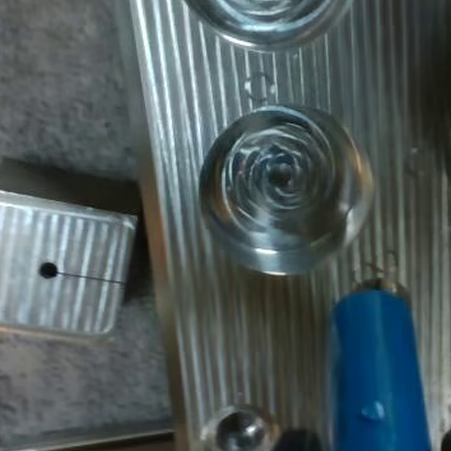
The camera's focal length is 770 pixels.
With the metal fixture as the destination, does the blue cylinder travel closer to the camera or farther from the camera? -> farther
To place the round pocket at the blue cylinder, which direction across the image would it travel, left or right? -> right
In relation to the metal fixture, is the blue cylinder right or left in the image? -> right
